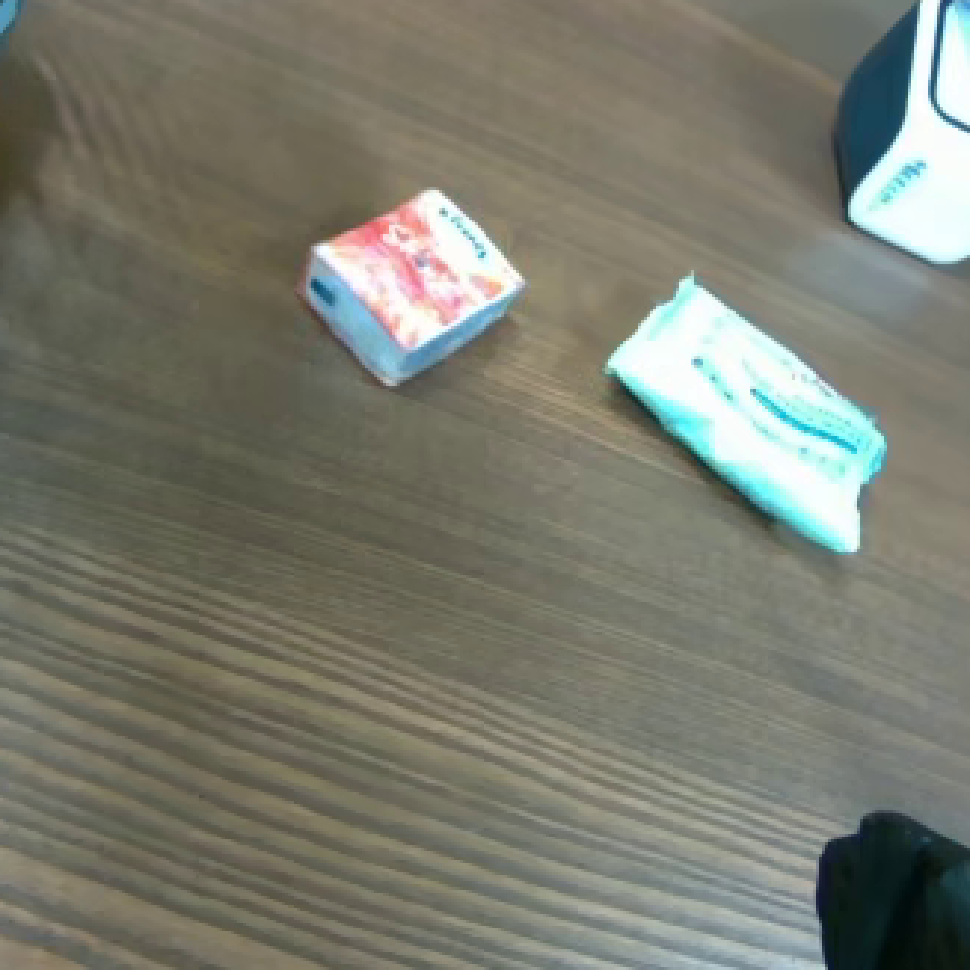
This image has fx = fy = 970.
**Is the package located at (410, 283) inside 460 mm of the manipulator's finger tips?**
Yes.

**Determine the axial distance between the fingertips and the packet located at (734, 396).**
298 mm.

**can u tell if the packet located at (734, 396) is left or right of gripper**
Right.

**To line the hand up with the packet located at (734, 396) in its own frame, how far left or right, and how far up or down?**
138 mm to the right and 52 mm down.

